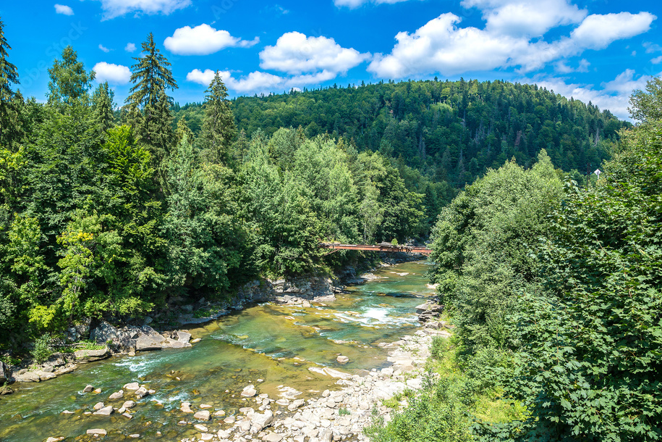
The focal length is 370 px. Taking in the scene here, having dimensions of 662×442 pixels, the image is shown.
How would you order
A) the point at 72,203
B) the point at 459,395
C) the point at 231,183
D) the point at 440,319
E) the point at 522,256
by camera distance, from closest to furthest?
the point at 459,395, the point at 522,256, the point at 72,203, the point at 440,319, the point at 231,183

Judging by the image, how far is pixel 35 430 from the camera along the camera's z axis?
588 inches

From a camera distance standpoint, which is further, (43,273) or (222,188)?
(222,188)

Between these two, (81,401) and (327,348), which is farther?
(327,348)

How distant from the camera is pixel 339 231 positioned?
50.1 m

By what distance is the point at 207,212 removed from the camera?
3349 centimetres

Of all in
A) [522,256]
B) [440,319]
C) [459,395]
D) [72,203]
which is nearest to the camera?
[459,395]

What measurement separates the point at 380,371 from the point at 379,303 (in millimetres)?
16878

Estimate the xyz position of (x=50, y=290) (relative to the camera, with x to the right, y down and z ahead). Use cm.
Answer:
(-1725, 424, 2233)

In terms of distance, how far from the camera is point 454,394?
1482 centimetres

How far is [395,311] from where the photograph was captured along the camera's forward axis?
34.8m

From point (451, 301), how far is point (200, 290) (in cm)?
2227

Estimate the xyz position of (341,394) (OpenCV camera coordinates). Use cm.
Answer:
(50, 859, 1826)

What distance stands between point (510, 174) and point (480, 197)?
3678 millimetres

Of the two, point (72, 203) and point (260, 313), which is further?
point (260, 313)

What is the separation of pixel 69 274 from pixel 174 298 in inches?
378

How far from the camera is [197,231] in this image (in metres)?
30.7

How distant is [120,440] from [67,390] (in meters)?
5.81

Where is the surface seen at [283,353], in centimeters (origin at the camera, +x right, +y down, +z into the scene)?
(-318, 875, 2435)

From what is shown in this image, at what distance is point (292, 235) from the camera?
1590 inches

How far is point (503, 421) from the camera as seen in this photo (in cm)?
1271

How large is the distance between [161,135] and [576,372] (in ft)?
119

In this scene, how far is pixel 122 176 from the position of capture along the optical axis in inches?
1049
